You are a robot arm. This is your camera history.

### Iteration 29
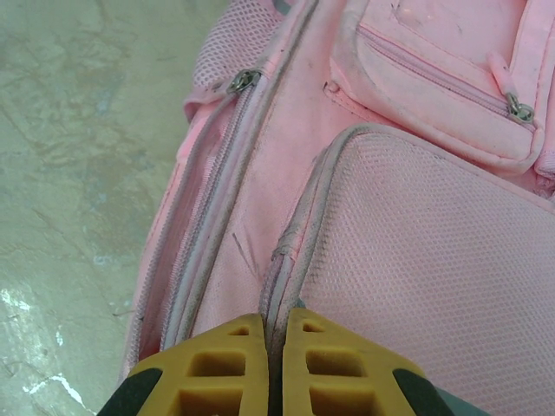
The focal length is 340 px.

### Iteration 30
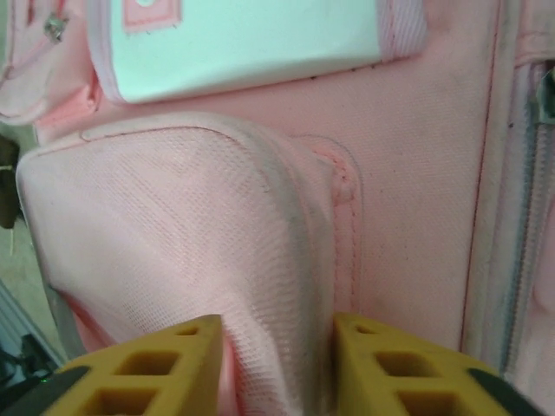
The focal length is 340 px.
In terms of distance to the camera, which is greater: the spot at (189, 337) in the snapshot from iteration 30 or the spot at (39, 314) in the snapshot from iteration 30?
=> The spot at (39, 314) in the snapshot from iteration 30.
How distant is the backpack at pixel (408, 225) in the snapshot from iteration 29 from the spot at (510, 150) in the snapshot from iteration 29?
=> 8.3 cm.
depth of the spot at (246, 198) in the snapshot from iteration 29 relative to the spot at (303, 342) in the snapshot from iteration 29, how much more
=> 5.0 cm.
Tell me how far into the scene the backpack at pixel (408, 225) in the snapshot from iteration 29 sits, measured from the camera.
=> 12.4 cm.
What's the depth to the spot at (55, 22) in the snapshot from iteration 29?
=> 24.0 cm.
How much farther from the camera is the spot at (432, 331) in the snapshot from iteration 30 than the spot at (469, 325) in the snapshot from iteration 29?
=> 3.0 cm.
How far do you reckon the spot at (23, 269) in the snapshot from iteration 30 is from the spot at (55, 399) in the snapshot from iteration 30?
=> 58.6 cm.
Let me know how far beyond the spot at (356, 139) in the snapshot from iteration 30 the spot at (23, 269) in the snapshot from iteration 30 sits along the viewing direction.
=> 36.5 cm.
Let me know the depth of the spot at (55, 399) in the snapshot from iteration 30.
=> 5.5 cm.
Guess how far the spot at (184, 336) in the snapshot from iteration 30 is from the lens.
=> 7.6 cm.
